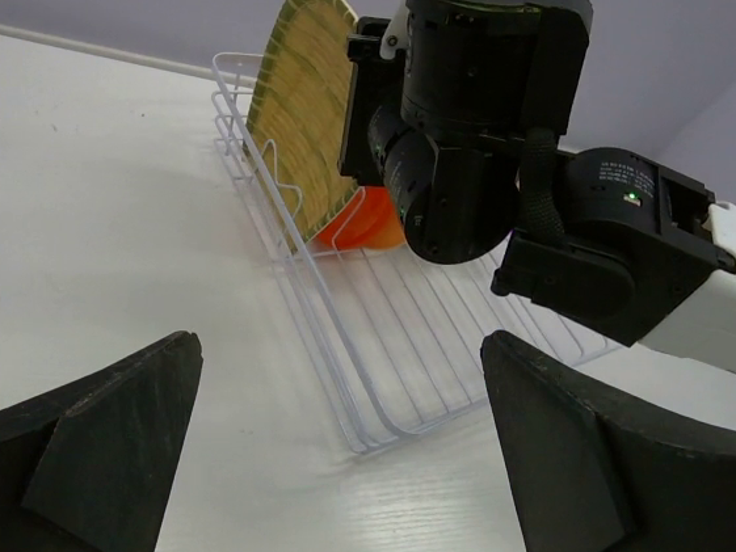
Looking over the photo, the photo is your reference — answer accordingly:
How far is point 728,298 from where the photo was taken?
215 millimetres

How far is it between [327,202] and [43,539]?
1.225ft

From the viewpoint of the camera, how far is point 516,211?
9.58 inches

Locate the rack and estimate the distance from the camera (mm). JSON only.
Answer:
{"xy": [385, 341], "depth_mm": 509}

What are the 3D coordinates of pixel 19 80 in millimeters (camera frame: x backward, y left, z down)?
(-526, 363, -203)

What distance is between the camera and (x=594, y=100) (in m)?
0.851

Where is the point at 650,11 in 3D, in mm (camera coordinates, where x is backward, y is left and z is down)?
(-728, -399, -375)

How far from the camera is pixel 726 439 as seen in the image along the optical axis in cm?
7.0

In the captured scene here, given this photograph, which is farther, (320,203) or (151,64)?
(151,64)

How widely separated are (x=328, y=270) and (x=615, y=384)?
0.364m

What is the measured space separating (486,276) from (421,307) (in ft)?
0.382

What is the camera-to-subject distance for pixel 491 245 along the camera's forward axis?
0.831ft

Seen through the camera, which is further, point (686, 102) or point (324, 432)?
point (686, 102)

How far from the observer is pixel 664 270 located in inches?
8.42

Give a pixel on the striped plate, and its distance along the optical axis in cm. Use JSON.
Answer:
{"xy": [306, 105], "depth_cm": 43.9}

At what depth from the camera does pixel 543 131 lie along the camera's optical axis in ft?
0.680

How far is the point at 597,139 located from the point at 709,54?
200 millimetres

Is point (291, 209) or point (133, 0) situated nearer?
point (291, 209)

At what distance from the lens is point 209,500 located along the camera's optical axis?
14.37 inches
